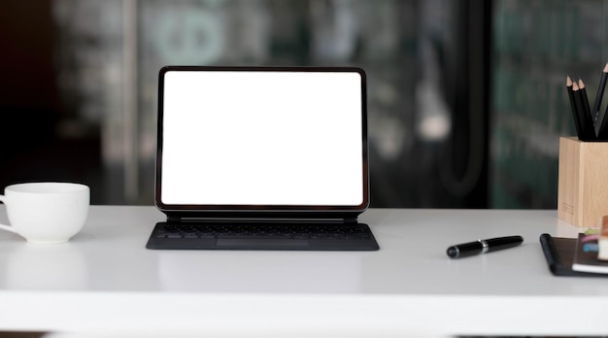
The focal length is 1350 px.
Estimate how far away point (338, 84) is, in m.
1.649
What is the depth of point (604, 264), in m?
1.418
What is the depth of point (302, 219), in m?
1.639
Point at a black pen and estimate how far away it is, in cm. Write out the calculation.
Location: (484, 246)
Edges: (447, 253), (523, 239)
Span in the image = √((523 − 447)² + (253 − 239)²) = 77 px
Real span ≈ 8.6 cm
Depth = focal length × real span ÷ span in the image = 1350 × 8.6 ÷ 77 = 150.8 cm
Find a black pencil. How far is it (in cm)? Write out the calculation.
Location: (599, 94)
Edges: (593, 124), (606, 63)
Span in the image = √((606 − 593)² + (124 − 63)²) = 62 px
Real span ≈ 7.7 cm
Depth = focal length × real span ÷ span in the image = 1350 × 7.7 ÷ 62 = 167.7 cm
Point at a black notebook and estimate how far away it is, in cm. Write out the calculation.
Location: (261, 159)
Edges: (156, 153), (366, 163)
Span in the image = √((366 − 156)² + (163 − 153)²) = 210 px
Real span ≈ 25.5 cm
Depth = focal length × real span ÷ span in the image = 1350 × 25.5 ÷ 210 = 163.9 cm
